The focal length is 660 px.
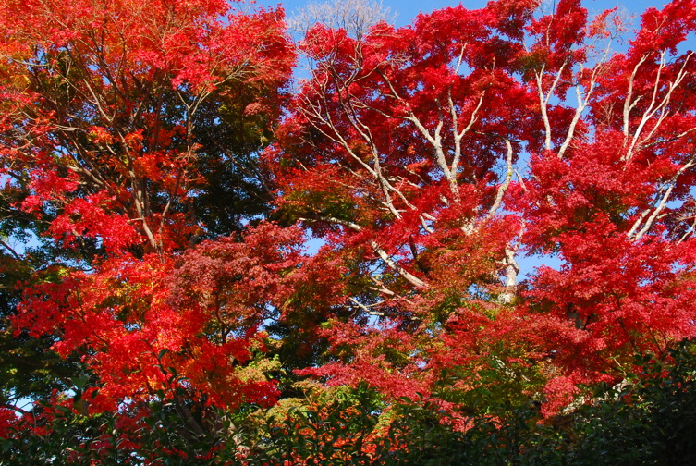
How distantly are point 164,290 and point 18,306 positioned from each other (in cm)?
226

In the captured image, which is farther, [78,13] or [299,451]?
[78,13]

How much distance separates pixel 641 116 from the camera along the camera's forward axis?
16.3m

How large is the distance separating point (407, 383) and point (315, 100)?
826 centimetres

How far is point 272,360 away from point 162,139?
5626 millimetres

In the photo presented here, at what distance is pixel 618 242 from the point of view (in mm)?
9396

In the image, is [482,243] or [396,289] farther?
[396,289]

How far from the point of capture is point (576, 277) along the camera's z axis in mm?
9217

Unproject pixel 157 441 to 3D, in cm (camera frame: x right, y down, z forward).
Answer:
(-105, 114, 370)

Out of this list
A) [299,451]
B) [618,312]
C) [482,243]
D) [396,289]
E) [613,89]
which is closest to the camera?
[299,451]

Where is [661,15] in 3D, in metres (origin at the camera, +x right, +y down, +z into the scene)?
(7.83, -5.44, 16.11)

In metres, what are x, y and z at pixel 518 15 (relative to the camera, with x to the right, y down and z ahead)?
(4.29, -5.49, 16.30)

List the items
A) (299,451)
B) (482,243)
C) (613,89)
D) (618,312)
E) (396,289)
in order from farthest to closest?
(613,89)
(396,289)
(482,243)
(618,312)
(299,451)

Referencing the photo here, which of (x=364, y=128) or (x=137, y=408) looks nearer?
(x=137, y=408)

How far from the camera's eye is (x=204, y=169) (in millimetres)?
16399

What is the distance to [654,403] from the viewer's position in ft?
14.5

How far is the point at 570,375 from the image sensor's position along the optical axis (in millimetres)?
8897

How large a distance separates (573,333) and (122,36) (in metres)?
9.19

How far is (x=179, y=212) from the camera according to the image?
1555cm

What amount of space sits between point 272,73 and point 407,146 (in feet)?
12.7

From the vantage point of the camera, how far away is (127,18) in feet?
41.0

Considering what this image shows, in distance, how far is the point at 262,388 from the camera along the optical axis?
9.67 metres

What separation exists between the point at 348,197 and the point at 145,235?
4.28 m
